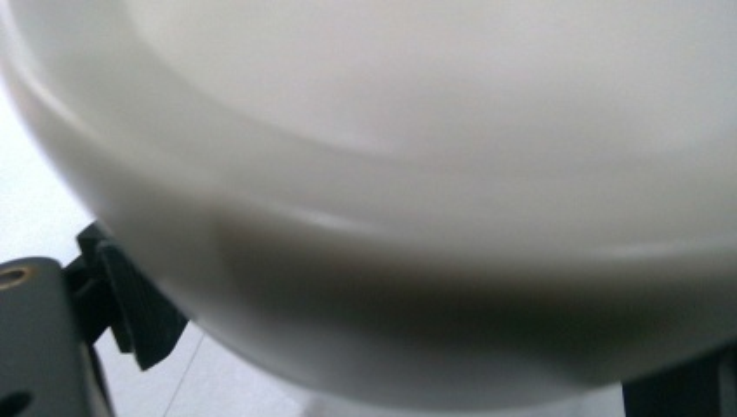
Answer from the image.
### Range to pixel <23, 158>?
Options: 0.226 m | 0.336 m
0.226 m

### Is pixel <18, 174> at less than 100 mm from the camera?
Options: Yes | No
No

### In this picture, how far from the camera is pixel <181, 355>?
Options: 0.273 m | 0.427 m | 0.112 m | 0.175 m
0.175 m

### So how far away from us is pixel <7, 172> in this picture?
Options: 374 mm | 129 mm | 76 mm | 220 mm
220 mm

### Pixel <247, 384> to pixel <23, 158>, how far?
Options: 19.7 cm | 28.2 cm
19.7 cm

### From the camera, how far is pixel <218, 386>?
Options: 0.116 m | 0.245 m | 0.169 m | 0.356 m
0.169 m

